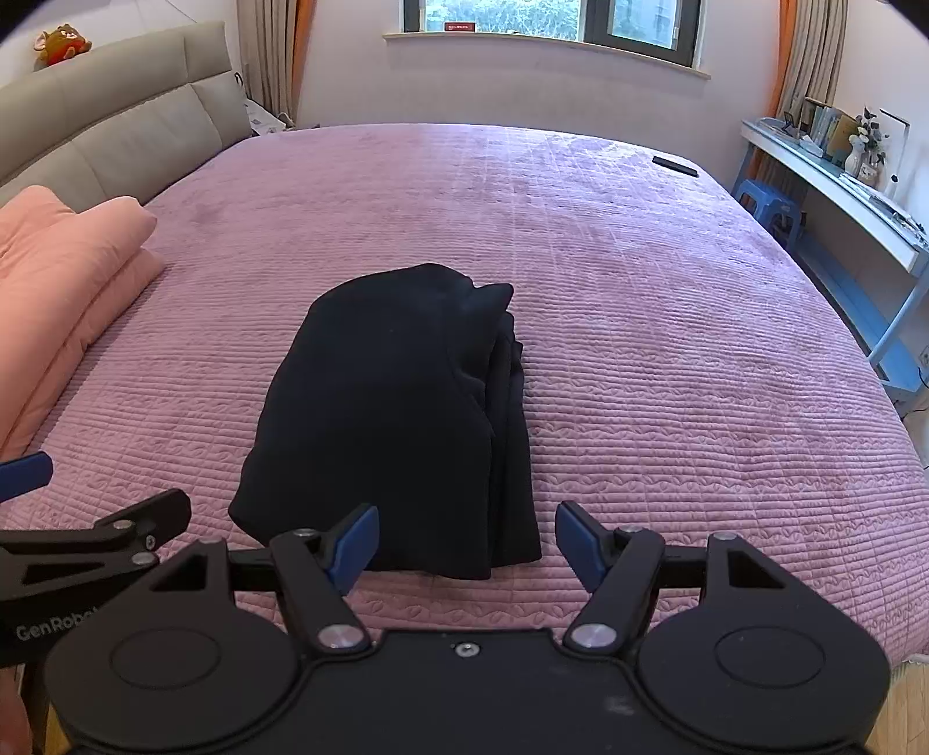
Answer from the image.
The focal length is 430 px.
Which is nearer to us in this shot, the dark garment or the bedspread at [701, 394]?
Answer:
dark garment
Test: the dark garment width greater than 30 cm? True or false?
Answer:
False
